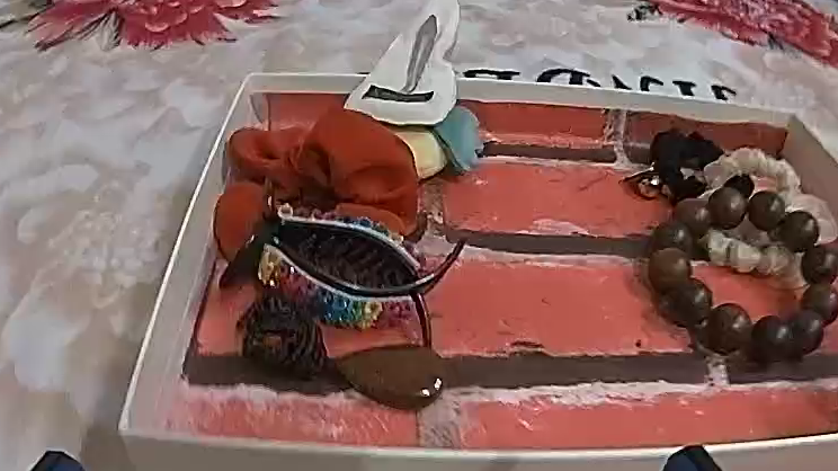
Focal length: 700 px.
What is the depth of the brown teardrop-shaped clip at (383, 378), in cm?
24.2
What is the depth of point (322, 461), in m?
0.186
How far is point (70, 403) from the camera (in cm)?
23.0
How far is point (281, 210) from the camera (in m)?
0.257
